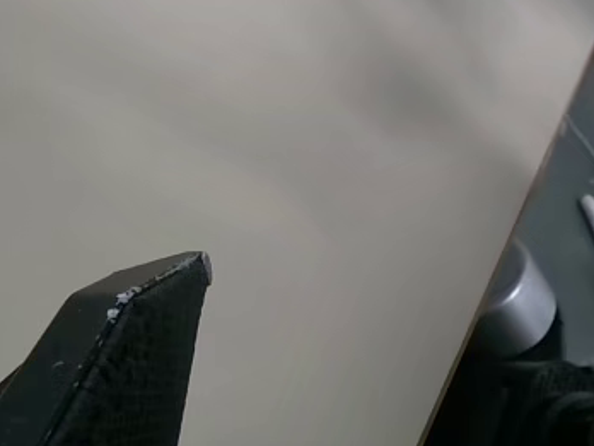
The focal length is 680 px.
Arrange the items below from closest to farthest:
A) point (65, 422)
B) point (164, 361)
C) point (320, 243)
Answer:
point (65, 422) → point (164, 361) → point (320, 243)

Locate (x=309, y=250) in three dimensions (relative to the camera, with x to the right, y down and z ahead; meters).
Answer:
(0.004, 0.007, 0.177)

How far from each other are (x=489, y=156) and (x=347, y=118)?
69 mm

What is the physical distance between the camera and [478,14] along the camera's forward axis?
0.28 m

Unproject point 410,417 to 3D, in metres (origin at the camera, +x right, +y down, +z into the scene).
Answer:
(0.030, 0.051, 0.175)

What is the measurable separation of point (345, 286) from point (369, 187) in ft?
0.12

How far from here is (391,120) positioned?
0.22 metres

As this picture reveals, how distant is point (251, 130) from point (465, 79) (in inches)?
4.46

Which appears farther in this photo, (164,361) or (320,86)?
(320,86)

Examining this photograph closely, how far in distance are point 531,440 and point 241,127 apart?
204mm

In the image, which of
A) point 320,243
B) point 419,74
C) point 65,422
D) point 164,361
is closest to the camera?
point 65,422

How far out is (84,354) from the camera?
2.70 inches

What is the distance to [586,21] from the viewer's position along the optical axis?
14.02 inches

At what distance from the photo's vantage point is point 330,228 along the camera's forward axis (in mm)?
184

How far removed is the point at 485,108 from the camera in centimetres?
26.0

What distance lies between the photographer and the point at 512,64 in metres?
0.29

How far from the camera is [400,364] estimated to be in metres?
0.18

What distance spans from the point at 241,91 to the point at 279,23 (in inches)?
1.36

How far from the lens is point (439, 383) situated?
7.33 inches

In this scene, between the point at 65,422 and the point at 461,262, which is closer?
the point at 65,422

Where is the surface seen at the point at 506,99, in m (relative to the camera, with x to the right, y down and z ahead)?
(0.087, -0.051, 0.271)

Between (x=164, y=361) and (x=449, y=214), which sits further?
(x=449, y=214)

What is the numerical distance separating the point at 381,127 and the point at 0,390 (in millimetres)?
166
